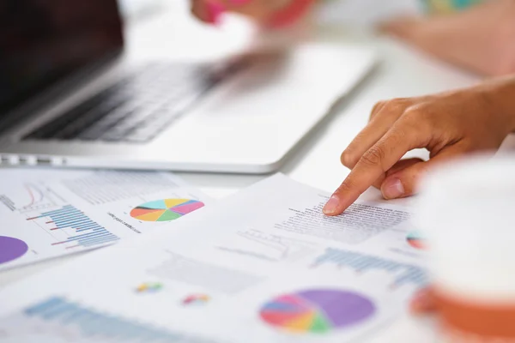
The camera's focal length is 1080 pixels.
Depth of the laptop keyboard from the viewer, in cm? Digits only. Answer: 111.4
